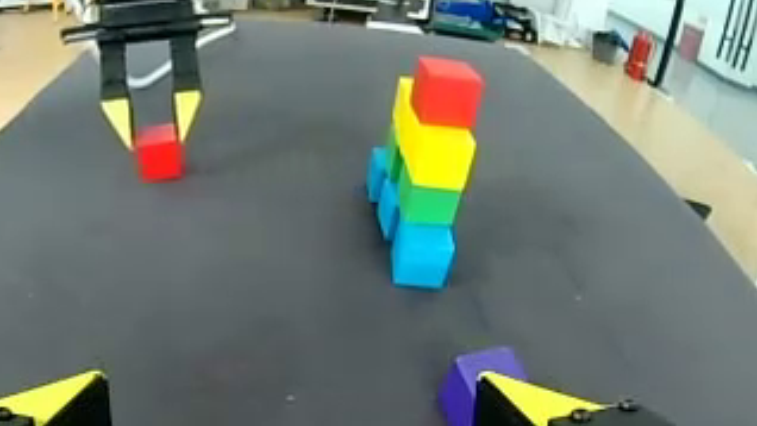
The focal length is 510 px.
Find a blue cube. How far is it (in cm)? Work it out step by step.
Pixel: (424, 246)
Opposite edges: (393, 254), (453, 254)
Size in pixels = 453 - 393 = 60 px
Physical size ≈ 3.4 cm
Distance = focal length · physical size / size in pixels = 510 · 3.4 / 60 = 28.9 cm
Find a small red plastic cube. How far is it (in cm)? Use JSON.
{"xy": [160, 151], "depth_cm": 35.1}
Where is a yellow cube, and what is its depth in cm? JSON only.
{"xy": [434, 151], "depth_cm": 25.9}
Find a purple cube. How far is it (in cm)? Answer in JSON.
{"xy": [455, 398], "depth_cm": 20.6}
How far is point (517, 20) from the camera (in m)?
4.212
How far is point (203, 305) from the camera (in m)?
0.263
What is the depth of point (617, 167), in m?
0.457
